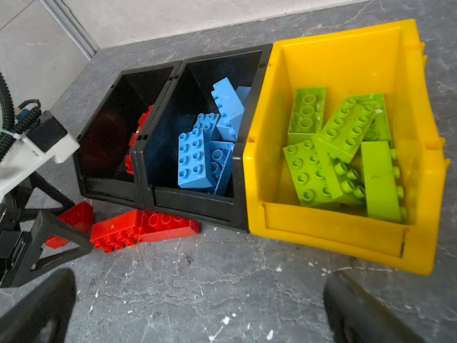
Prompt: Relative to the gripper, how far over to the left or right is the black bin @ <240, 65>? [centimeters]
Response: right by 5.0 centimeters

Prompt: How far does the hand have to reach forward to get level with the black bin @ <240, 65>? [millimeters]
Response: 242 millimeters

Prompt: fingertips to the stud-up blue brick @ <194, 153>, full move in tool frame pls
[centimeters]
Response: left by 0.4 centimeters, then down by 5.1 centimeters, then forward by 17.2 centimeters

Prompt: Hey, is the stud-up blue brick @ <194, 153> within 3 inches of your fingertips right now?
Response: no

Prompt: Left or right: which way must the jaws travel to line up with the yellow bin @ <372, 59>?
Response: right

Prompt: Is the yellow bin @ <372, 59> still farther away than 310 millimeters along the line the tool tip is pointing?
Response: no

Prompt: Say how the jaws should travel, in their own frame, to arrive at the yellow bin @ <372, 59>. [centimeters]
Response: right by 16.5 centimeters, then up by 3.8 centimeters, then forward by 18.1 centimeters

